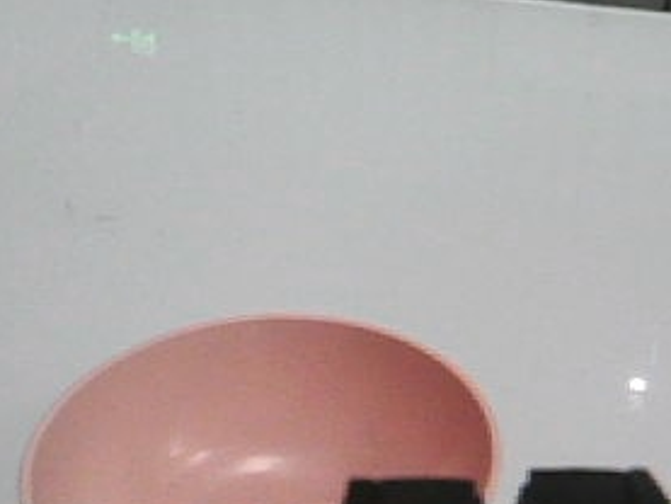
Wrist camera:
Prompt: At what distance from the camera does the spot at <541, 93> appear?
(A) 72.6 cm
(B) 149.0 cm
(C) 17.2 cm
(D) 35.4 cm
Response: A

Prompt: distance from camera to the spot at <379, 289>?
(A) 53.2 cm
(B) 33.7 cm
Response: A

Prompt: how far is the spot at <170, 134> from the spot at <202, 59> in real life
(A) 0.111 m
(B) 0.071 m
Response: A

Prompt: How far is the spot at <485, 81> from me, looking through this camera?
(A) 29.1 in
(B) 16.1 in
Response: A

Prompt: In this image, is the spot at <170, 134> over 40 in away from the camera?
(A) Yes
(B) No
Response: B

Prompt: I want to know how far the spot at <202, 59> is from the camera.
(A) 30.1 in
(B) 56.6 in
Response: A

